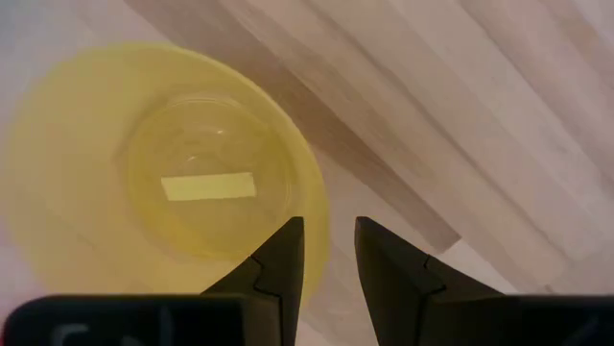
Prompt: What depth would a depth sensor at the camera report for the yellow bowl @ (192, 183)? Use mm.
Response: 152 mm

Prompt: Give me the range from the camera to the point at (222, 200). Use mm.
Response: 154 mm

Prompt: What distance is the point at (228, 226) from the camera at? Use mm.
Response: 158 mm

